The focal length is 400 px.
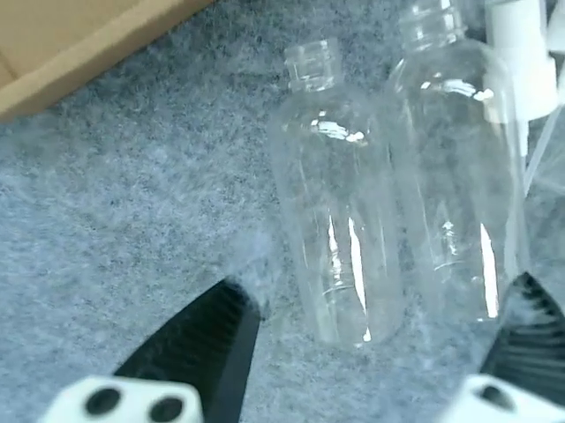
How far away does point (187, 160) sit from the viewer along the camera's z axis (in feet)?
0.566

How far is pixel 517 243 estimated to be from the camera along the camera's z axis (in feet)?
0.589

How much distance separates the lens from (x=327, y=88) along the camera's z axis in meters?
0.161

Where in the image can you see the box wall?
(79,43)

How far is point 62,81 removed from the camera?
5.24 inches

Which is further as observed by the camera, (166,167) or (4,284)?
(4,284)

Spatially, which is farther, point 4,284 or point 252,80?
point 4,284

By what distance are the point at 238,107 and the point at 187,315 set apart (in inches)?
3.65

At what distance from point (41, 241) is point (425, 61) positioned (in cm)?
18.7

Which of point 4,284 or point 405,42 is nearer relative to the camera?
point 405,42

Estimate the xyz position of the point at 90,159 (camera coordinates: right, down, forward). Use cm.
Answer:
(-8.3, -2.2, 17.4)

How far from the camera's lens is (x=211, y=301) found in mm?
110

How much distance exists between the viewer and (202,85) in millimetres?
162

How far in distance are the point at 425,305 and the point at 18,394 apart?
22.6 cm

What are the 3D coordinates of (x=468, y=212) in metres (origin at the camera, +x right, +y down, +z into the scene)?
(0.081, 0.001, 0.173)

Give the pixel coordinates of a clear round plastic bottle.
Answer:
[341,204]

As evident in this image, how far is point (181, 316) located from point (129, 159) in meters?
0.095

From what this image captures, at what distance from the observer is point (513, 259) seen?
181mm

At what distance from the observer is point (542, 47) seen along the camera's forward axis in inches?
5.60
